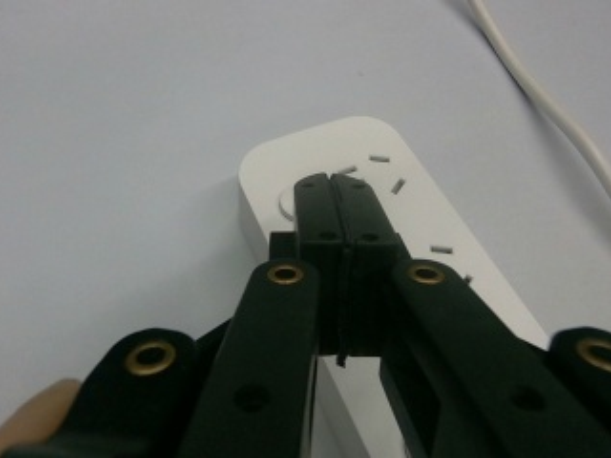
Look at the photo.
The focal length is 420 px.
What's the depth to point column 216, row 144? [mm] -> 199mm
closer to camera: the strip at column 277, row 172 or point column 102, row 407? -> point column 102, row 407
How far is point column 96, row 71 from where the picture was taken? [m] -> 0.221m
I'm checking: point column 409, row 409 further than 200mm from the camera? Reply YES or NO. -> NO
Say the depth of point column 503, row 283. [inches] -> 5.5in
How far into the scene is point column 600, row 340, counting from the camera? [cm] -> 6.3cm
